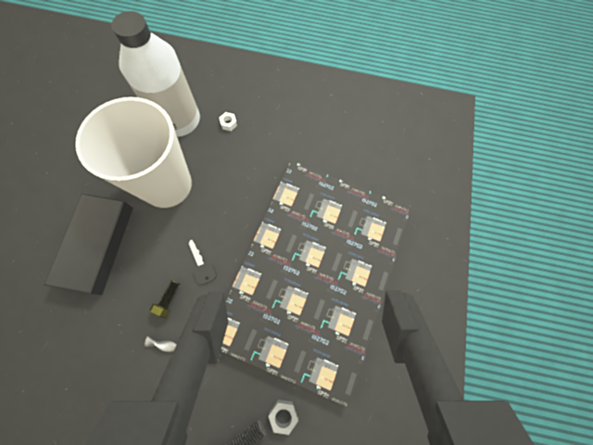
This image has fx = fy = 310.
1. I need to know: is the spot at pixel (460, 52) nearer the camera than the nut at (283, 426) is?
No
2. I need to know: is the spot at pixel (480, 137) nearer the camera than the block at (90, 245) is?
No
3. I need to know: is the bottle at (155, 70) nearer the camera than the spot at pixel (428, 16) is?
Yes
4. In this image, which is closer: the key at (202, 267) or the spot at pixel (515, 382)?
The key at (202, 267)
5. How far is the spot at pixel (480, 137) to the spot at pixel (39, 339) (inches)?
56.8 inches
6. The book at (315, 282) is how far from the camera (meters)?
0.344 meters
